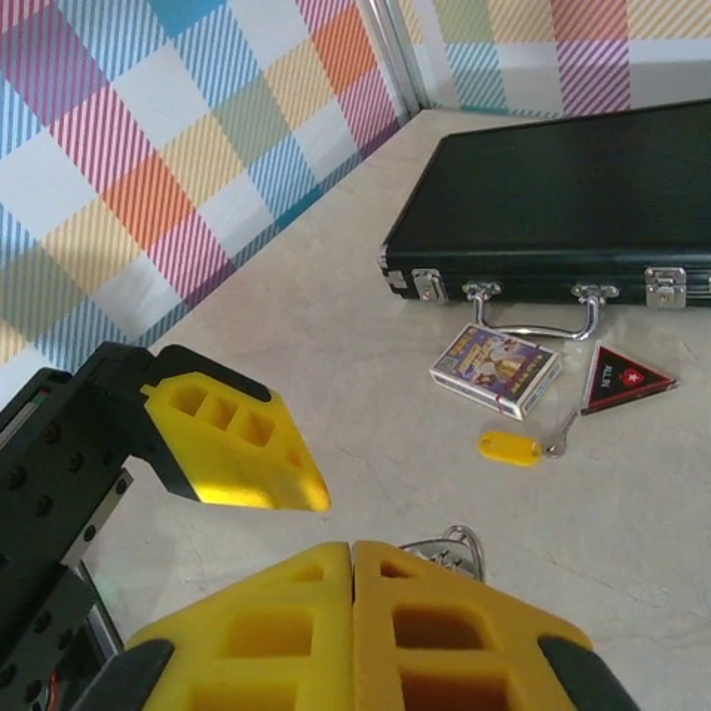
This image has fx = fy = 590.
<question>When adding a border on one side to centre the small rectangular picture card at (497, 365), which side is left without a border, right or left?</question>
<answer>left</answer>
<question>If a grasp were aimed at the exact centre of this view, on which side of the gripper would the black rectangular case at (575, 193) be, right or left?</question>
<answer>right</answer>
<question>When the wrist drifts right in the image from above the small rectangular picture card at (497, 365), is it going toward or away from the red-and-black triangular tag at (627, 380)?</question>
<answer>toward</answer>
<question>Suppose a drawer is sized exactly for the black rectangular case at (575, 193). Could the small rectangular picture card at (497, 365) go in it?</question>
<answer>yes</answer>
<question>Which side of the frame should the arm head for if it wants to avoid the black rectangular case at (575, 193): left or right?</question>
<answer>left</answer>
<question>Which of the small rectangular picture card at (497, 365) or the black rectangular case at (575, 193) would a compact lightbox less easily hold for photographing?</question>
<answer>the black rectangular case</answer>
